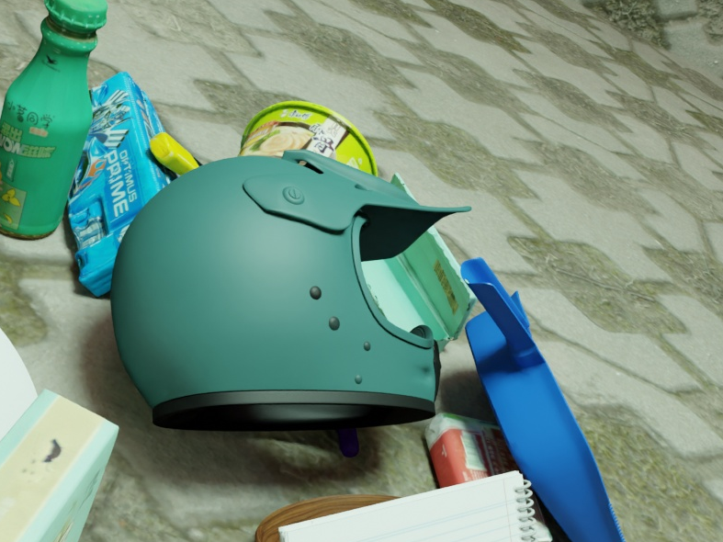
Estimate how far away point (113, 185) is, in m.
0.738
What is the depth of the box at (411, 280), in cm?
84.6
